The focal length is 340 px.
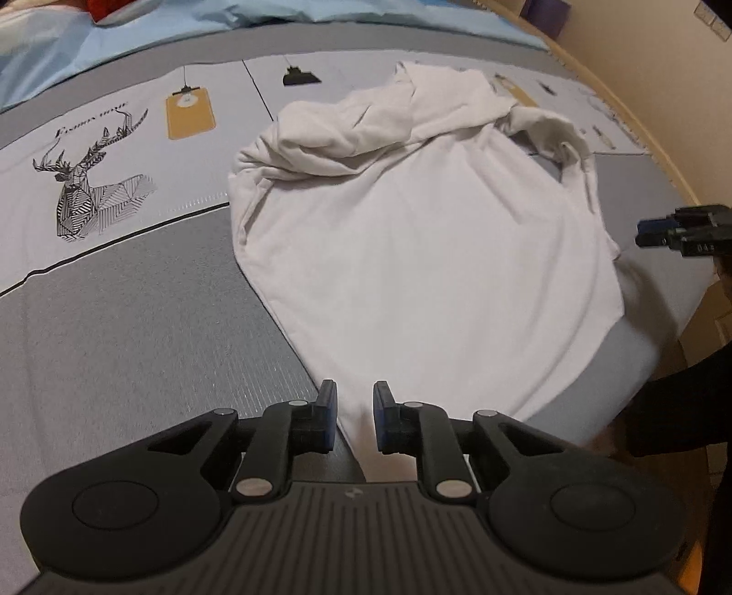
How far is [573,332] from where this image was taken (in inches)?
12.17

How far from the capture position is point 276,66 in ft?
1.397

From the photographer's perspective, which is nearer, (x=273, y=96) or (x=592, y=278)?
(x=592, y=278)

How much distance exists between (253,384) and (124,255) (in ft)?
0.579

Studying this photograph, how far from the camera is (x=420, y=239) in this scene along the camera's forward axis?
32.2 cm

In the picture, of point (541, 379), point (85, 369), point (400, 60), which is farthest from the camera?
point (400, 60)

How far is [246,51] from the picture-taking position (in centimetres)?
43.9

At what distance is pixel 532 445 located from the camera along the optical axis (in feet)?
0.249

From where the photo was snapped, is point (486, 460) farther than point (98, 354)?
No

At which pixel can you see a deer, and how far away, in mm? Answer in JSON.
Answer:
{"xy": [83, 184], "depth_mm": 281}

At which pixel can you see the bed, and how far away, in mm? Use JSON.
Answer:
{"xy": [128, 330], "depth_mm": 236}

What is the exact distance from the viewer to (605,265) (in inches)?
14.20

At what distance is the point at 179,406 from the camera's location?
0.728ft

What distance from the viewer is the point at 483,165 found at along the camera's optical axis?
0.388 metres

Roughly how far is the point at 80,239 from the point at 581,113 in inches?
39.15

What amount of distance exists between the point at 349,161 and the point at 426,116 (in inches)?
5.94

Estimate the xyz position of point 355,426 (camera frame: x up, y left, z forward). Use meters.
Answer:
(-0.086, 0.000, 0.230)

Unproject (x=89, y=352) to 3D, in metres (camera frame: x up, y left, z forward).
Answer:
(-0.040, 0.225, 0.220)

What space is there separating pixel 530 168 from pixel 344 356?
37.7cm
